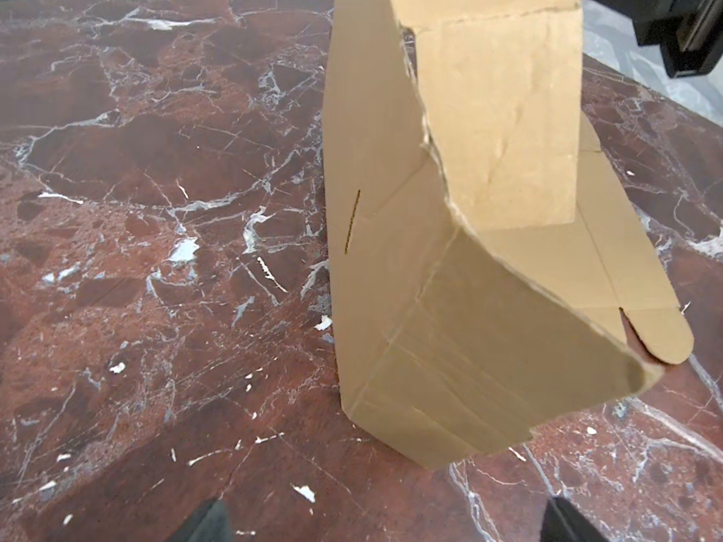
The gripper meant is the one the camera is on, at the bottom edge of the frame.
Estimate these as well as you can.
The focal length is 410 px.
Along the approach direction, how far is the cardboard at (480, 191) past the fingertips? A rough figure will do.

0.06 meters

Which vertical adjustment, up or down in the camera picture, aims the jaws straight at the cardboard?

Up

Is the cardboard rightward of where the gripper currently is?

Yes

